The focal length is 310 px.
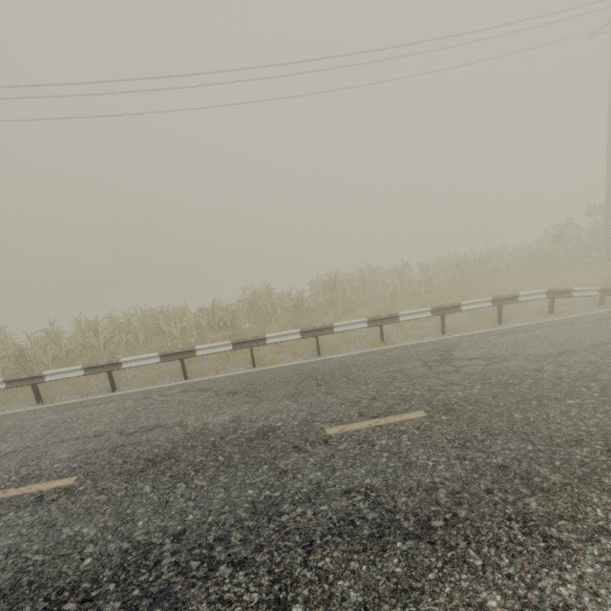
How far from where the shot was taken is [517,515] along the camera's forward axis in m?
3.38

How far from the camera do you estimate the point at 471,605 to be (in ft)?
8.74

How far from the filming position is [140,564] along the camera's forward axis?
338 cm

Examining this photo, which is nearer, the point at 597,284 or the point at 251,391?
the point at 251,391

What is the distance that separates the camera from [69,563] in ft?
11.5

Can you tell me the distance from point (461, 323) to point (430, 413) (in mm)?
6431

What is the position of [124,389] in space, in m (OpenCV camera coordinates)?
(-5.23, 2.44, 8.84)

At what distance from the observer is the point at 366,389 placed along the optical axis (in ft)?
21.3

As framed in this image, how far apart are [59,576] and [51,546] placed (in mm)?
552

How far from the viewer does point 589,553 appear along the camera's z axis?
2.93 meters

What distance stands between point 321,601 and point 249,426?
3.15 meters

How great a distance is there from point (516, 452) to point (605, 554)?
136 cm

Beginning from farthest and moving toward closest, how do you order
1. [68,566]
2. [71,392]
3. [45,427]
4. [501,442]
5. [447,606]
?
1. [71,392]
2. [45,427]
3. [501,442]
4. [68,566]
5. [447,606]

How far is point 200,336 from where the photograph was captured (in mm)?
12664

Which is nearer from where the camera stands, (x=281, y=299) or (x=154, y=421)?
(x=154, y=421)

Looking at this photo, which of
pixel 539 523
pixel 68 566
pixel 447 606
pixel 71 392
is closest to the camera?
pixel 447 606

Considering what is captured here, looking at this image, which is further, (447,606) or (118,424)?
(118,424)

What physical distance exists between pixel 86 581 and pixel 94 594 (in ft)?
0.74

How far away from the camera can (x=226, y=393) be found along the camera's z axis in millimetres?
7254

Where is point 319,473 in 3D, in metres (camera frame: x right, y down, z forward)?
(0.20, 2.38, 4.33)

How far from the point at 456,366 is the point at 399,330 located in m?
3.84
